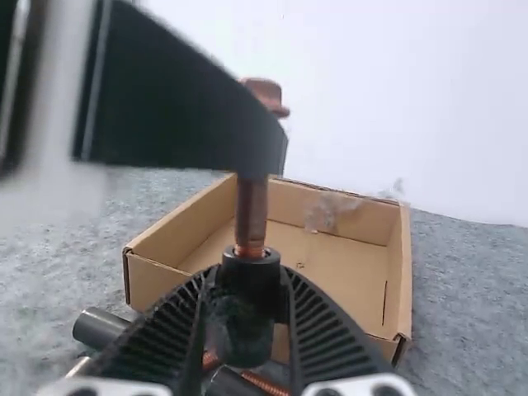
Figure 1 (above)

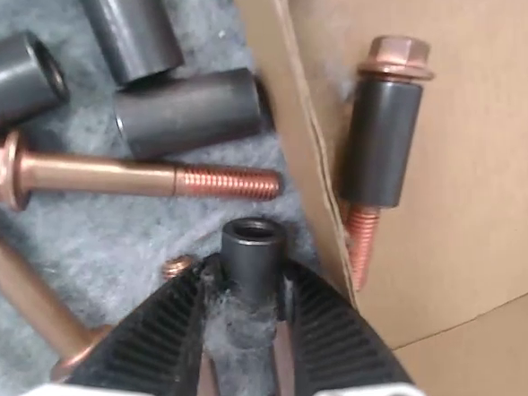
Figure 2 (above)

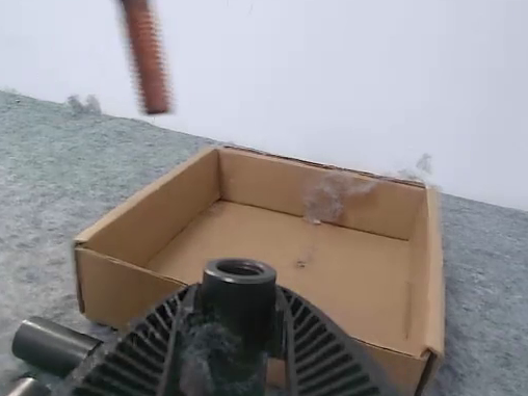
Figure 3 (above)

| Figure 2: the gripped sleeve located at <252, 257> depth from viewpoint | 0.11 metres |
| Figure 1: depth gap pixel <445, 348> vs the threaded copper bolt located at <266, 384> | 0.05 metres |
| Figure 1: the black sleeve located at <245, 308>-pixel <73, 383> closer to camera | pixel <73, 383> |
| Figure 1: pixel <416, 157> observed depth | 0.44 metres |
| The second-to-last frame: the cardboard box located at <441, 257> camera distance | 0.16 metres |
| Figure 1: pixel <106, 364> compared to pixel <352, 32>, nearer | pixel <106, 364> |
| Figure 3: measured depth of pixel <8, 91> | 0.60 metres |
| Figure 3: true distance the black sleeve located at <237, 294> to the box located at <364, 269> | 0.20 metres |
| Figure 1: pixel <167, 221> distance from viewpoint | 0.26 metres |
